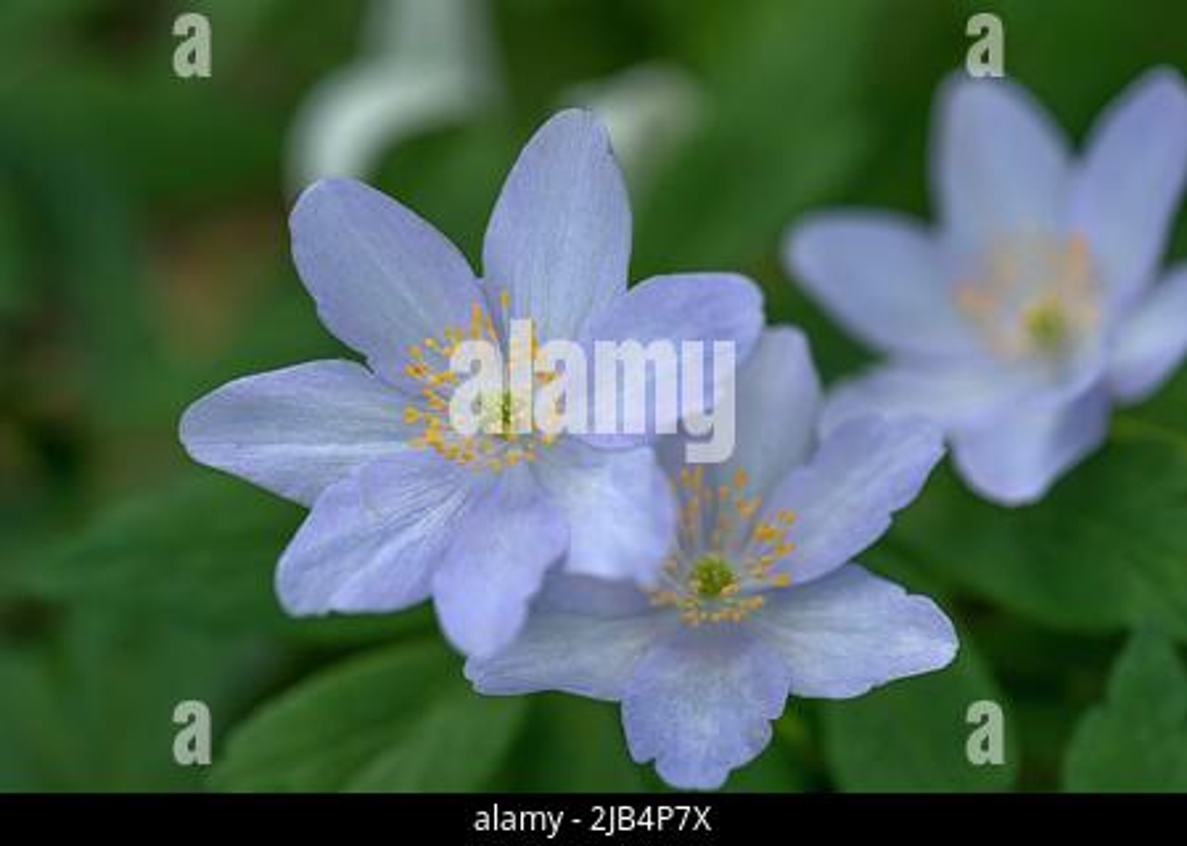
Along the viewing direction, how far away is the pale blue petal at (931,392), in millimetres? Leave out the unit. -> 215
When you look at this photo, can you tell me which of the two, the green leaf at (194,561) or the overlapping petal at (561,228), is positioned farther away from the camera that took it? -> green leaf
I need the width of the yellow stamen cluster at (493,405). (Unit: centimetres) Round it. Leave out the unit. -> 1
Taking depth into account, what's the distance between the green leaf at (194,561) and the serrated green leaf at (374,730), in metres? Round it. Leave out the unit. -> 0.02
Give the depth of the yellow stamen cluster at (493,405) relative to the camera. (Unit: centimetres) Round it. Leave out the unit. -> 18
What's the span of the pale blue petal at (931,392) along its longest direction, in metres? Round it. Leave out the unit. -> 0.02
